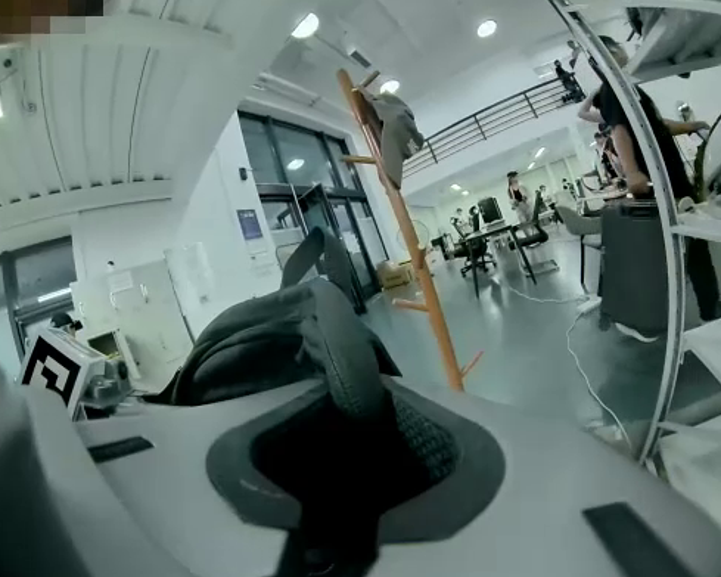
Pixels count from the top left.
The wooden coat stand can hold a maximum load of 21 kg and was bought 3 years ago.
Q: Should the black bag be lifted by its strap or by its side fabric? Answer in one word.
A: Strap
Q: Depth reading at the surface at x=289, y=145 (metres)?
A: 4.09 m
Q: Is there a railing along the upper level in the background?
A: Yes, there is.
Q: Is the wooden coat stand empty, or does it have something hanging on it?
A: The wooden coat stand has something grey hanging near its top.
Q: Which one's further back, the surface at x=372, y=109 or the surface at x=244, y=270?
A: the surface at x=244, y=270
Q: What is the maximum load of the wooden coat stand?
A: The wooden coat stand can hold a maximum load of 21 kg.
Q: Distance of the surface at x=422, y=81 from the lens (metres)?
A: 4.28 m
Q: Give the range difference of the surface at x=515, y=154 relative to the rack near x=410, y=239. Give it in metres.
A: 3.76 m
